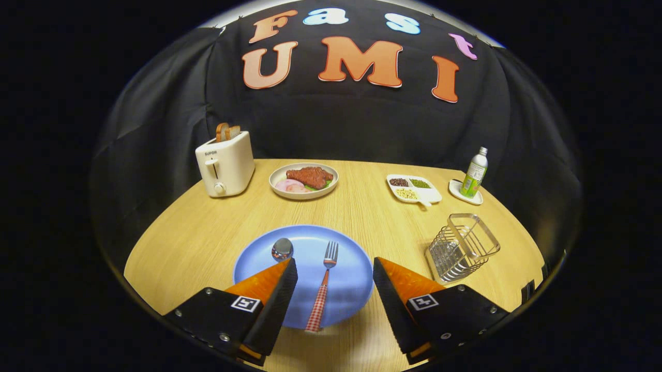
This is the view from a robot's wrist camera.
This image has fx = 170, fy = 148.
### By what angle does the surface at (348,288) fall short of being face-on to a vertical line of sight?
4 degrees.

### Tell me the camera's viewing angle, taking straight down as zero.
59 degrees.

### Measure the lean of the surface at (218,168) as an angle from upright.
4 degrees.

